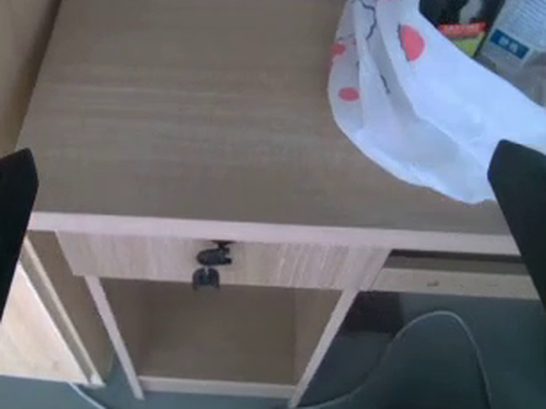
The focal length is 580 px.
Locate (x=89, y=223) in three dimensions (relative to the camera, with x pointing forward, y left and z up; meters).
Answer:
(0.436, 0.139, -0.015)

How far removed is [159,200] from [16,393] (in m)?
0.754

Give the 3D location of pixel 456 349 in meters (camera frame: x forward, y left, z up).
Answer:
(1.142, -0.328, -0.266)

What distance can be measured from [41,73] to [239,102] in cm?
17.5

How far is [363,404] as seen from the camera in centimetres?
106.8

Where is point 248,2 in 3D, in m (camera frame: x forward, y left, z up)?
(0.577, 0.026, 0.196)

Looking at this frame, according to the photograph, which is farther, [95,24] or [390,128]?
[95,24]

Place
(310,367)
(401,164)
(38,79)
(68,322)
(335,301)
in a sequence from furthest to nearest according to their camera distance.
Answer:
(310,367), (68,322), (335,301), (38,79), (401,164)

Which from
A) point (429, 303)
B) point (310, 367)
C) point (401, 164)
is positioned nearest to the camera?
point (401, 164)

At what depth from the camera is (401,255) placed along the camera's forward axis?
1.773ft

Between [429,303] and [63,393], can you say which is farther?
[429,303]

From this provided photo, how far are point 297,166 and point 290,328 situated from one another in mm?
592

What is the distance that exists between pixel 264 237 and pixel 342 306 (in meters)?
0.235

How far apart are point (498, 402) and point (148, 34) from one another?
2.957ft

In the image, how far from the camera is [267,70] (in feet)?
1.734

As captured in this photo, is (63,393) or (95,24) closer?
(95,24)

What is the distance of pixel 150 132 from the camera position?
1.562 feet

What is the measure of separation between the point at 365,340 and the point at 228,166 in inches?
29.54

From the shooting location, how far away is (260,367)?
979mm

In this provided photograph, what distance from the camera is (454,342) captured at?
45.21 inches

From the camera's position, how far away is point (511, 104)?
0.405m

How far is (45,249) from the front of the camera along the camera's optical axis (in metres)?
0.617

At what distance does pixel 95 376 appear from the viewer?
96.7 cm
